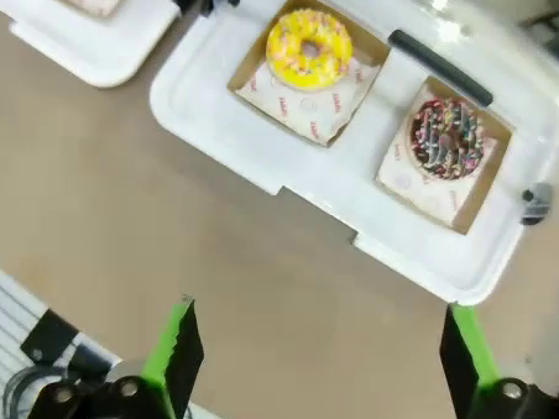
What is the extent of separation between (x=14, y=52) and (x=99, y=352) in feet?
1.438

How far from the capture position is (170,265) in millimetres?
488

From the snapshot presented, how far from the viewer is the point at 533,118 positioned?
1.059 ft

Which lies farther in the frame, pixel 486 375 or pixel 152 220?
pixel 152 220

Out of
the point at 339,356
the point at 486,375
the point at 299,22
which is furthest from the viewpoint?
the point at 339,356

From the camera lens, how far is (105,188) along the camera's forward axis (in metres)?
0.482

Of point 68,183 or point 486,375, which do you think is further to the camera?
point 68,183

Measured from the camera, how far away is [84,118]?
1.571ft

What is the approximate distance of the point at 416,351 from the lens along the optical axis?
50.8 centimetres

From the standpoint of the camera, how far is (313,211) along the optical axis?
49.8cm

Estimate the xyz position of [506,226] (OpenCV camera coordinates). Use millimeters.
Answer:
(273, 24, 494)

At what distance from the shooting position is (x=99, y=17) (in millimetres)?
472

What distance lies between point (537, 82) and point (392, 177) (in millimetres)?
202

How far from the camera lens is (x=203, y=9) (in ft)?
1.445

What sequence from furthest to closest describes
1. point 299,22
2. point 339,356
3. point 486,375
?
point 339,356 > point 299,22 > point 486,375

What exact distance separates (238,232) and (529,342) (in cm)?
41.4

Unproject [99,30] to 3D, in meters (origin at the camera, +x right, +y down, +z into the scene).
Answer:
(-0.215, -0.209, 0.472)

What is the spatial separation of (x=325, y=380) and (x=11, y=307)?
0.494 metres

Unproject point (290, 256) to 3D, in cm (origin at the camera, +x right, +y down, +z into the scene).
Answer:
(1.1, 5.2, 49.6)

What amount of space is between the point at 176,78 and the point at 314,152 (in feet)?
0.566

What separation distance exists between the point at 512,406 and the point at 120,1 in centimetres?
54.3

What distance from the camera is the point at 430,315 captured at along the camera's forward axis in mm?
508

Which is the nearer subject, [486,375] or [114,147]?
[486,375]
